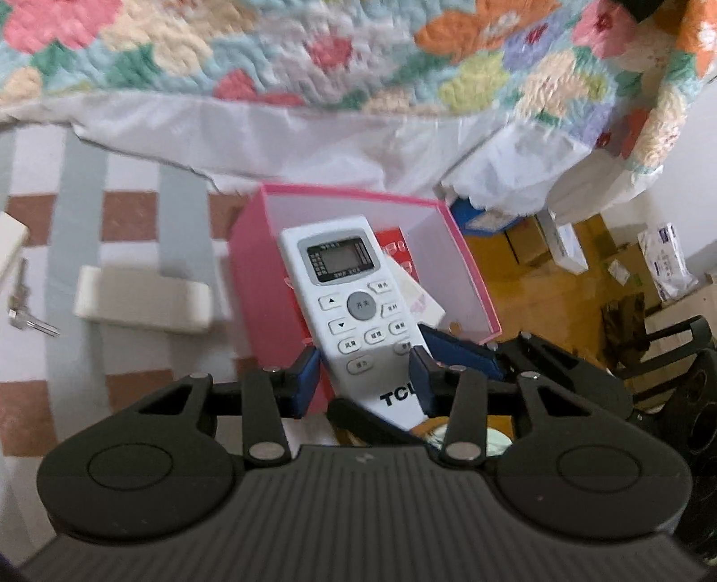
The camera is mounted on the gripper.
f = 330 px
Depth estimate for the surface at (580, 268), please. 0.778 m.
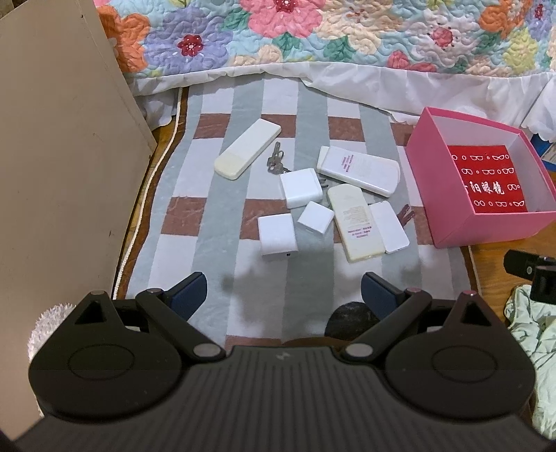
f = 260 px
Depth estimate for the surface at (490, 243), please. 0.353 m.
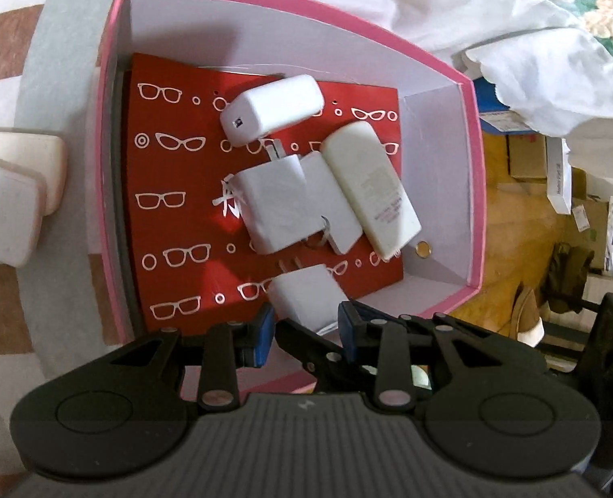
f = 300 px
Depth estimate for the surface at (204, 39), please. 0.143 m.
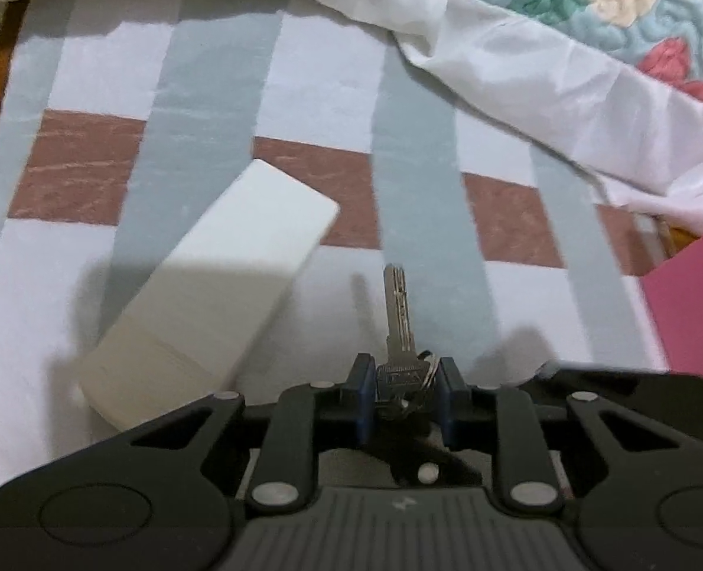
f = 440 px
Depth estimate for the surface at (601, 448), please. 0.067 m.
